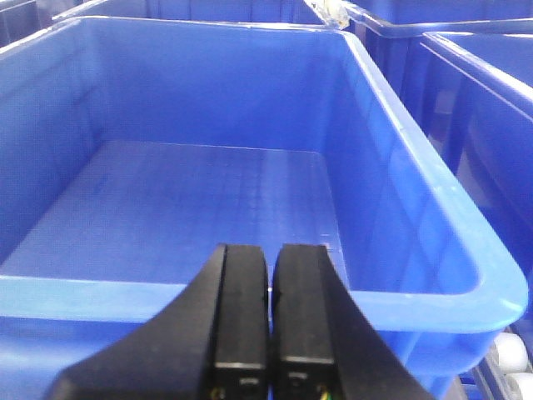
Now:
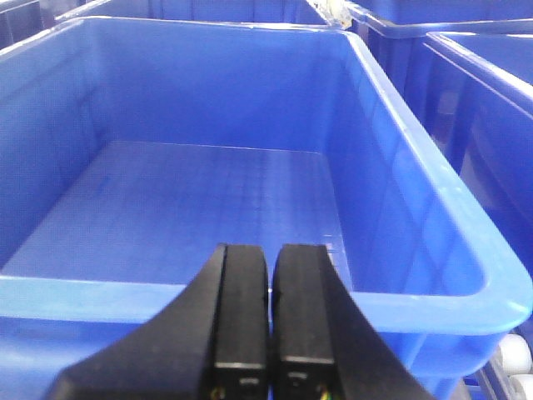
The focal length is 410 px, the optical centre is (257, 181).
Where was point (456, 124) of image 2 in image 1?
[453, 124]
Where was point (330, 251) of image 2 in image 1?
[329, 250]
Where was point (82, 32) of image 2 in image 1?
[80, 31]
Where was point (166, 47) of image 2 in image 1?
[163, 47]
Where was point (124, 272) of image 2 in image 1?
[122, 271]
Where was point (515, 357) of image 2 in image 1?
[510, 355]
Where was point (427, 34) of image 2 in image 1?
[424, 34]
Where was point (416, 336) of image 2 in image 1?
[410, 334]
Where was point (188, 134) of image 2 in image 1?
[186, 134]
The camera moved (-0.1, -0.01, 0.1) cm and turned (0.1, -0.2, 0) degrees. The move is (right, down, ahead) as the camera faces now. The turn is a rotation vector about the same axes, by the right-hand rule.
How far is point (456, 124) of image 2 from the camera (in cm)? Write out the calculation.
In image 1: (453, 124)
Lens distortion: small
Without the rotation = (453, 124) rotated by (-0.1, 0.2, 0) degrees = (455, 125)
Disparity in x = 455 - 456 = -1 px, too small to triangulate
Depth ≈ 43.8 cm
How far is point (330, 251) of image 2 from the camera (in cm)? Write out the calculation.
In image 1: (329, 250)
Lens distortion: small
Without the rotation = (329, 250) rotated by (-0.1, 0.2, 0) degrees = (330, 251)
Disparity in x = 330 - 330 = 0 px, too small to triangulate
Depth ≈ 39.1 cm
